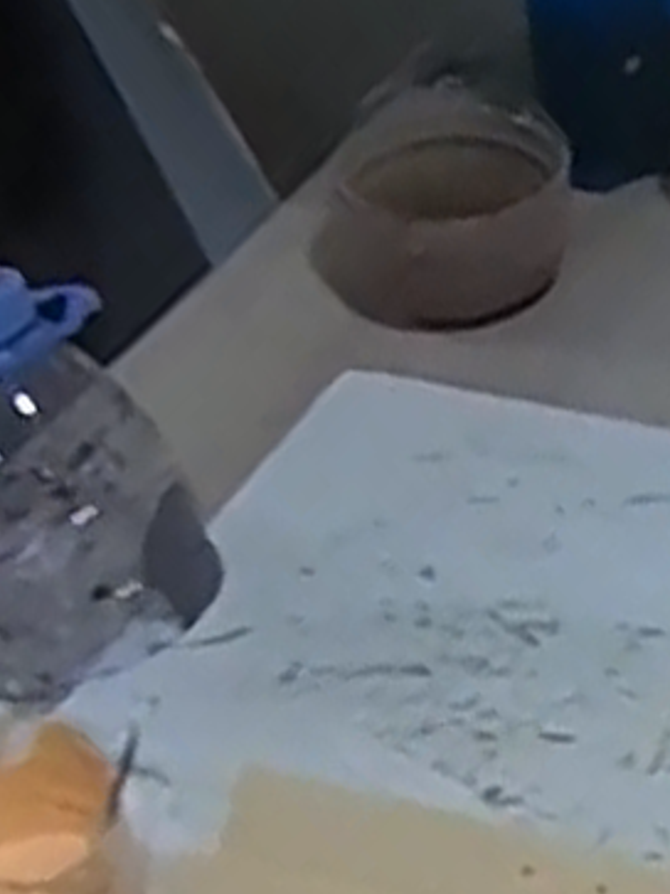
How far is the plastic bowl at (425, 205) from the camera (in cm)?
80.4
